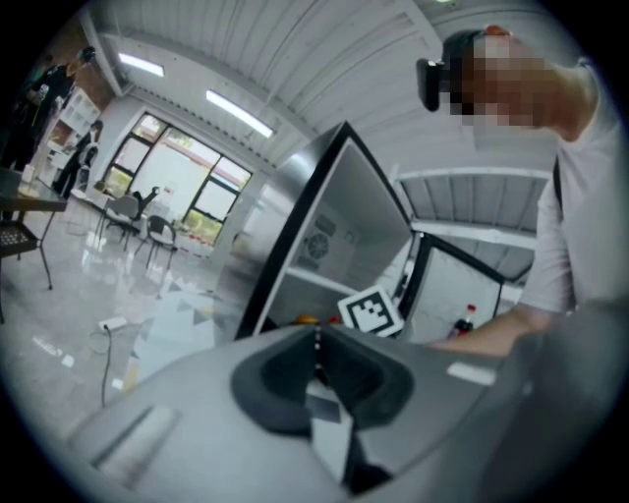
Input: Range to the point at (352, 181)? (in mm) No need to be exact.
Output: 315 mm
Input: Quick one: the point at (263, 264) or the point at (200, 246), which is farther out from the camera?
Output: The point at (200, 246)
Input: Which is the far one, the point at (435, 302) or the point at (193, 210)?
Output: The point at (193, 210)
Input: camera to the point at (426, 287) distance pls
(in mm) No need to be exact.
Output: 380 mm
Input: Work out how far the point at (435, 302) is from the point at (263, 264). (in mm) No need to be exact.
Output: 486 mm
